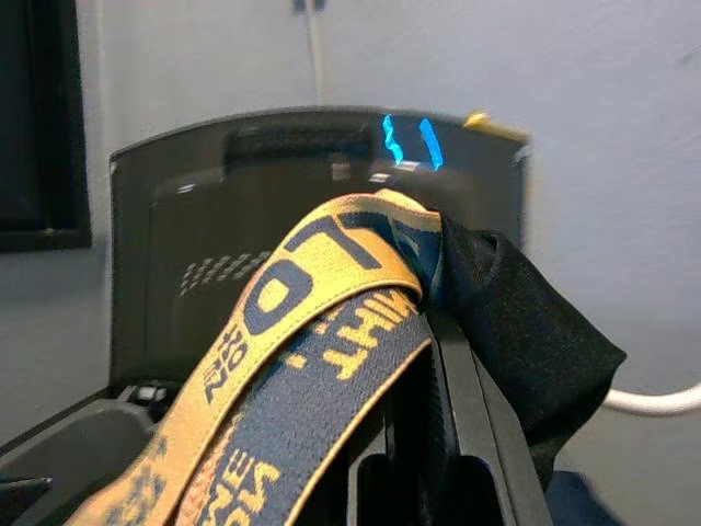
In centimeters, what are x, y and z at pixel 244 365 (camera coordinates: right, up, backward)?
(-1.8, -1.8, -7.4)

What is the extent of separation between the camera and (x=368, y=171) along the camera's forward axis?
389mm

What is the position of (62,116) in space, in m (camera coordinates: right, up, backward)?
(-0.437, 0.213, -0.669)

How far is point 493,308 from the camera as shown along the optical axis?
0.093 meters

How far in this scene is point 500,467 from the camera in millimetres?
64

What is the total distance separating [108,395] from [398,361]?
485 mm

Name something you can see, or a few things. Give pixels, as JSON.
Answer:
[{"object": "lettered navy band", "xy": [319, 341]}]

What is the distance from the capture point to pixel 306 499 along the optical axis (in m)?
0.059

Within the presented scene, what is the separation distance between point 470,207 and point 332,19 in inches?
16.43

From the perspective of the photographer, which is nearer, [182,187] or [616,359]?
[616,359]

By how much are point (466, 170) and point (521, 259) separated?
280 mm

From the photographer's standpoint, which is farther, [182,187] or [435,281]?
[182,187]

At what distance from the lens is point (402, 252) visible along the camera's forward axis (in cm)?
10.1

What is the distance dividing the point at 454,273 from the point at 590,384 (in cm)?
3.8

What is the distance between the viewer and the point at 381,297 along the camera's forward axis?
78mm

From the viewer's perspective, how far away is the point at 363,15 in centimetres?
62.0

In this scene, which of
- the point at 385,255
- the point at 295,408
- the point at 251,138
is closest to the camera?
the point at 295,408

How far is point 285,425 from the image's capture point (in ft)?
0.214
